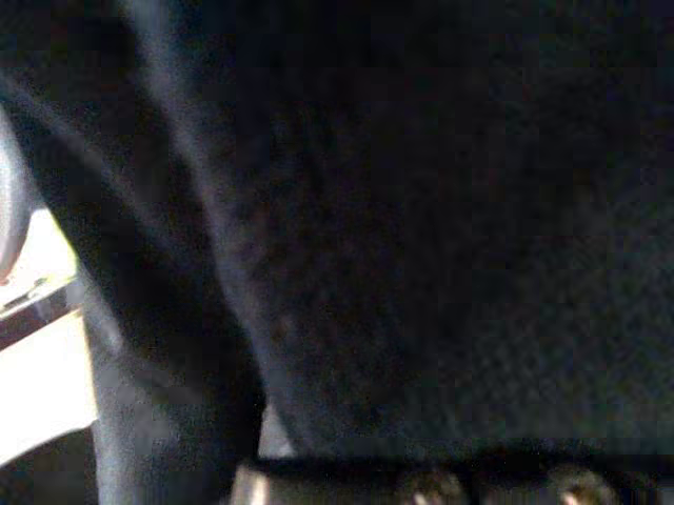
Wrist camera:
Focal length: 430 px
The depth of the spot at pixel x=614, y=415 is 0.079 metres.
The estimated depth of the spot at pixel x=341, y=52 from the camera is 0.075 metres.
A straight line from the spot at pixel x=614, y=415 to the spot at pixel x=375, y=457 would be 0.046 metres long.
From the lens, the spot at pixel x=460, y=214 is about 0.078 metres away.
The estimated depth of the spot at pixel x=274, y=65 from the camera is 0.076 metres.
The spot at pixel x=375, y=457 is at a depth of 0.072 metres.
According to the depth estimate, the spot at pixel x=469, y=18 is 0.077 metres from the camera.
